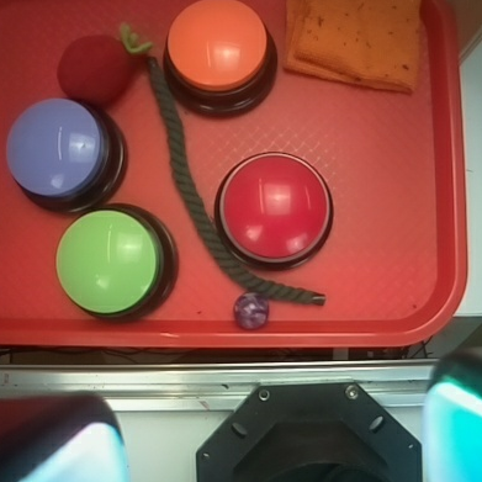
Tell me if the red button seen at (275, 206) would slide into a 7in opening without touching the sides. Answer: yes
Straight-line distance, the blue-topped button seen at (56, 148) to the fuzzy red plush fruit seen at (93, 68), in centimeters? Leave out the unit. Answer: 6.3
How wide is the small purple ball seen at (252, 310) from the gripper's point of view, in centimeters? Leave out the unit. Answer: 2.3
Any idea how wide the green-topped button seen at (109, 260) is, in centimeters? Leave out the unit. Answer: 7.9
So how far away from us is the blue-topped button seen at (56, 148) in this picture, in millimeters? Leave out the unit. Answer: 269
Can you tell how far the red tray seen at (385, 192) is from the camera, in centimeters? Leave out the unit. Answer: 30.7
